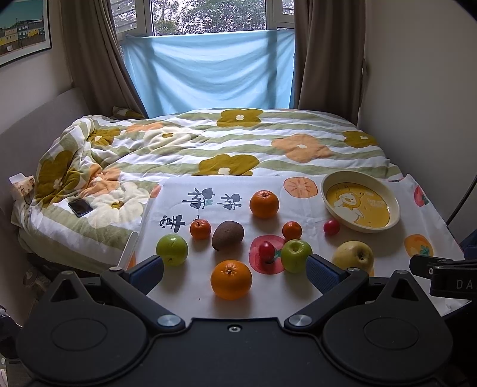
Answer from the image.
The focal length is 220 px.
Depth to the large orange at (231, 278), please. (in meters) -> 0.301 m
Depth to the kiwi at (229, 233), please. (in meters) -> 0.381 m
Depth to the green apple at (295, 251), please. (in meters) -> 0.332 m
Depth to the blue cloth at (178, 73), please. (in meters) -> 1.449 m
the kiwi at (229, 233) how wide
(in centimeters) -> 6.0 cm
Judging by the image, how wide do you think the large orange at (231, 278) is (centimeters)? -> 6.0 cm
